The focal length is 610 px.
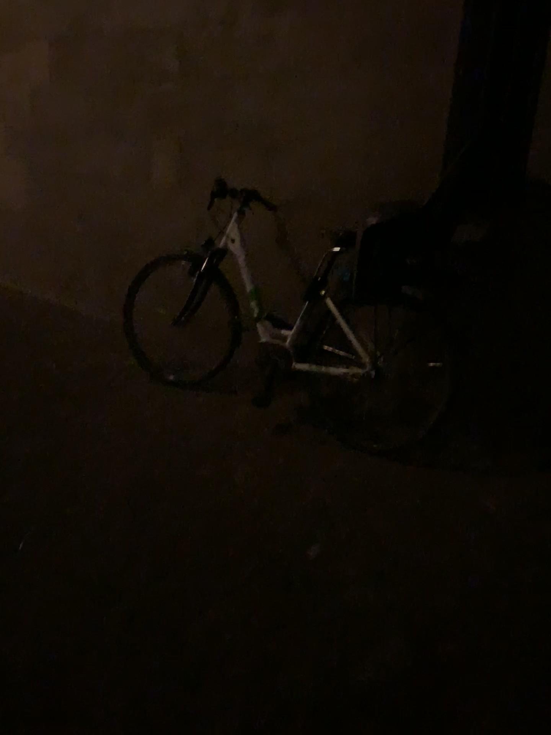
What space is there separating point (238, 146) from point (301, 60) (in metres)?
0.55

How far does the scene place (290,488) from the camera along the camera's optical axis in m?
2.41

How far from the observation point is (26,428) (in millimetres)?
2828

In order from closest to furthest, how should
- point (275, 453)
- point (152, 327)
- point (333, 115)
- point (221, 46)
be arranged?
point (275, 453), point (333, 115), point (221, 46), point (152, 327)

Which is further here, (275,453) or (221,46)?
(221,46)

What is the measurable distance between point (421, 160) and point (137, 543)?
198 centimetres

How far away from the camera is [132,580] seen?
1921 mm

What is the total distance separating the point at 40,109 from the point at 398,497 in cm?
364

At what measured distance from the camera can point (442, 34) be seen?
2.53 meters

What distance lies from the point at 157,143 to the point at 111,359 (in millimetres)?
1313

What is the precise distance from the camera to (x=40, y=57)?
413 centimetres

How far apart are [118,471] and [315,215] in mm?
1572

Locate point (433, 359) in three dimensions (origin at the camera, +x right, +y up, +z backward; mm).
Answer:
(682, 2, -2621)

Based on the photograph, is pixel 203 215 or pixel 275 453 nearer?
pixel 275 453

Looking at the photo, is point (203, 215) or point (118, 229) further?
point (118, 229)

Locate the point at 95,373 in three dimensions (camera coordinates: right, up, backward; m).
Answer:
(-1.00, -0.08, -3.39)

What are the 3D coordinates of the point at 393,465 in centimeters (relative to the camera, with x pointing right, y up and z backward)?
(50, -45, -259)

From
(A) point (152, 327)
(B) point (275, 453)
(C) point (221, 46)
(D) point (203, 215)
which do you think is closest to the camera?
(B) point (275, 453)

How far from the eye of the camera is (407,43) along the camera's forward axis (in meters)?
2.62

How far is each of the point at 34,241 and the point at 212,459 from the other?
293 centimetres

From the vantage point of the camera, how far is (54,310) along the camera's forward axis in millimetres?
4457

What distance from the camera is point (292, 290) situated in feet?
10.9

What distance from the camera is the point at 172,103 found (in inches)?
138
